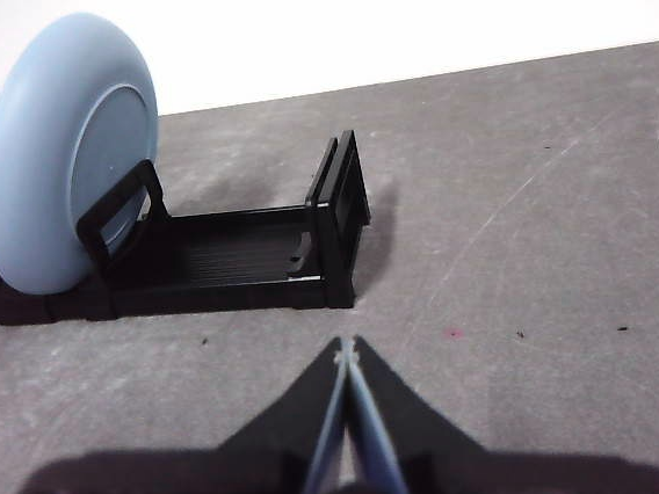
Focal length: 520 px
Say how far the spot at (316,260) is from the spot at (21,7). Give it in millimeters. A rough figure will do. Just the number. Answer: 719
Tell me the distance from the viewpoint to the spot at (441,56). Give it in millimeters. A rough figure will do. Just the number. Answer: 730
What's nearer the camera in this picture, the spot at (132,115) or the spot at (498,33)? Answer: spot at (132,115)
Does the gap between the lens and the spot at (21,7) exceed 1100 mm? Answer yes or no. Answer: No
